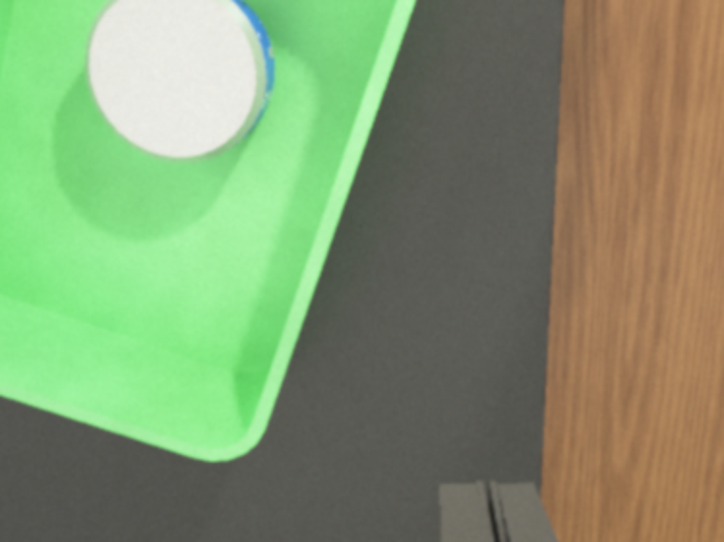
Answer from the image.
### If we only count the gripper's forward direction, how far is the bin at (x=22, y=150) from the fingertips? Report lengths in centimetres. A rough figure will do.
About 29 centimetres

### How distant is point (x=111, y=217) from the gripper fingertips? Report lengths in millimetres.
About 337 millimetres

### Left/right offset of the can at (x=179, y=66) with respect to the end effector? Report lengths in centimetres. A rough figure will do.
11 centimetres left

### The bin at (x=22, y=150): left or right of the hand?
Left

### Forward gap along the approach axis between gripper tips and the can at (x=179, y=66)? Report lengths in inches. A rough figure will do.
About 10 inches

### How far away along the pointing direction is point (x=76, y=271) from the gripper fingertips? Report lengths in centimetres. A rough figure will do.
About 29 centimetres

